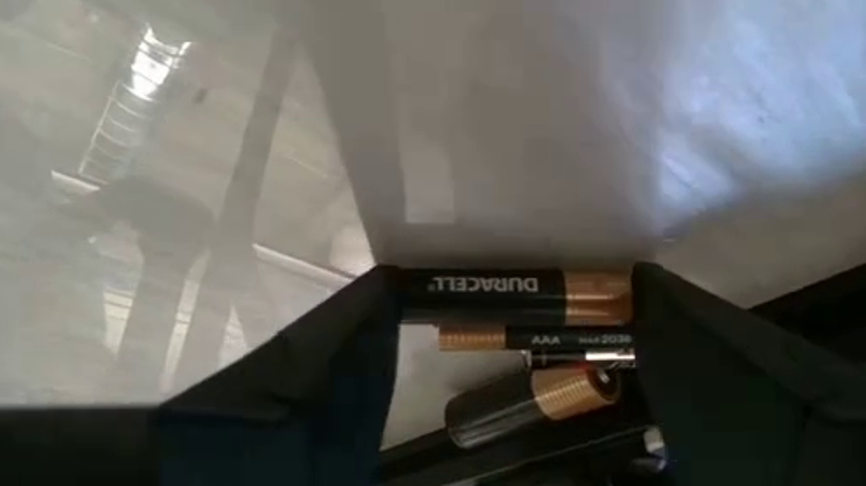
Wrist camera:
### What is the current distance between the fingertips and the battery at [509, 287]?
0.4 cm.

